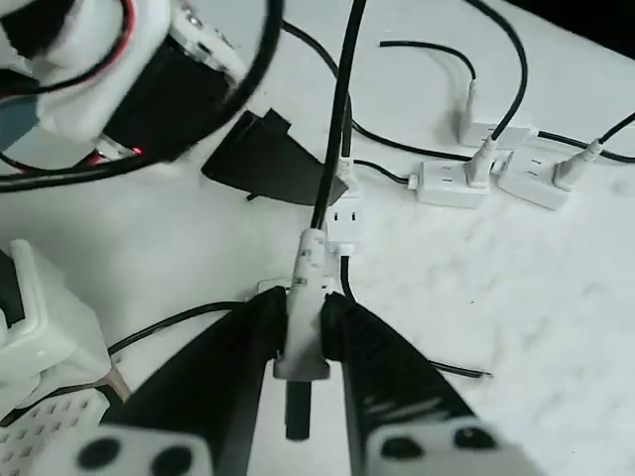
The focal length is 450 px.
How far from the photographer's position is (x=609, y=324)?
267mm

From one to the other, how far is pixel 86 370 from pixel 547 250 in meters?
0.28

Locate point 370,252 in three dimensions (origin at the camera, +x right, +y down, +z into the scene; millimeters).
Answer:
(38, 13, 296)

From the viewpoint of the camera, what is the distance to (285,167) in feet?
0.72

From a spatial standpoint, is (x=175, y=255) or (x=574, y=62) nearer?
(x=175, y=255)

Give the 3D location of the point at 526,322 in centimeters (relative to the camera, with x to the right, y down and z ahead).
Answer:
(12.7, 5.4, 26.9)

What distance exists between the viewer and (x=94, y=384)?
0.25 metres

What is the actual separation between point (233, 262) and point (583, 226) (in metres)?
0.23

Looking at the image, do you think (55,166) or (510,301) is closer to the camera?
(510,301)

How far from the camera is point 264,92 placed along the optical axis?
0.39m

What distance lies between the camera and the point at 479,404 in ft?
0.81

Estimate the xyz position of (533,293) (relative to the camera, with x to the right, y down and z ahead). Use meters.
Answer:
(0.136, 0.037, 0.279)

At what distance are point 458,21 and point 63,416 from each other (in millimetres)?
435

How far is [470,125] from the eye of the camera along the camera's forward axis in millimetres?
340

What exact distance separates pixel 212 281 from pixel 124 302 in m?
0.05

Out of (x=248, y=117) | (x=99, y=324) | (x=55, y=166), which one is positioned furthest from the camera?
(x=55, y=166)

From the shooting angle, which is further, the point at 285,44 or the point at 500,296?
the point at 285,44

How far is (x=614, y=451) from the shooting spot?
0.23 m

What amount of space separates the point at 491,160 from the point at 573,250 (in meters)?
0.08

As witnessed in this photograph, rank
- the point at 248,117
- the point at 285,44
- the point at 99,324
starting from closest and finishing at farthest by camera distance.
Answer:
the point at 248,117 < the point at 99,324 < the point at 285,44

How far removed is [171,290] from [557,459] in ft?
0.77

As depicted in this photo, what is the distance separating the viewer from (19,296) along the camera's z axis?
0.19 meters

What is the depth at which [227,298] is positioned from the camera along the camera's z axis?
0.916ft
